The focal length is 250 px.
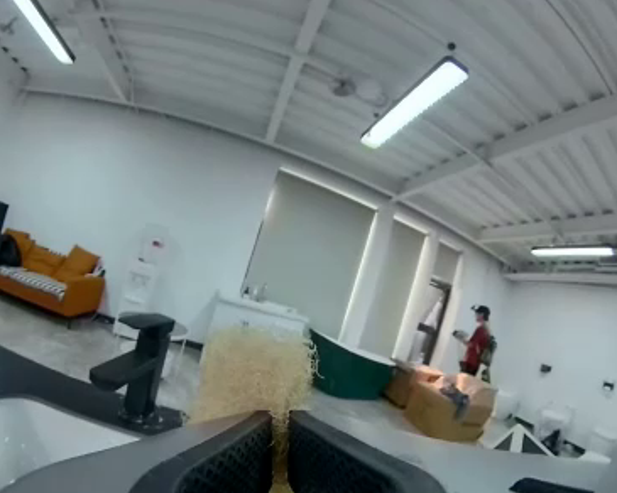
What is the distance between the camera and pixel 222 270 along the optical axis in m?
2.960

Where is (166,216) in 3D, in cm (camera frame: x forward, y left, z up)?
(279.1, 167.2, 39.4)

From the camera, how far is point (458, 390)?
2.300m

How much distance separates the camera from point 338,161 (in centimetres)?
331.9

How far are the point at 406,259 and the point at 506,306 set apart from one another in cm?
254.2

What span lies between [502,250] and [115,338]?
590.3cm

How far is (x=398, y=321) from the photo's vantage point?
12.394 ft

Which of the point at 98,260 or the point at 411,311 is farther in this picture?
the point at 411,311

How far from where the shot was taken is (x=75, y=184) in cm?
242.0

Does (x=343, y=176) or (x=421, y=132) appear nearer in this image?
(x=421, y=132)

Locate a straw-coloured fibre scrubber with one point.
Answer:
(254, 370)

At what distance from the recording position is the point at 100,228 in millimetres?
2492

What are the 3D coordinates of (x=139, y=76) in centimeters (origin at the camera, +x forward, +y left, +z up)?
(240.0, 187.6, 207.2)

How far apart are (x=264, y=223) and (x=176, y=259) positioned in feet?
3.879

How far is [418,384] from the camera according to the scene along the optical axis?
2.631 m

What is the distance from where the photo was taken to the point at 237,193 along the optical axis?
10.298 feet

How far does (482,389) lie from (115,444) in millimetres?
3249

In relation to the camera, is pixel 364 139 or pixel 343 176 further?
pixel 343 176
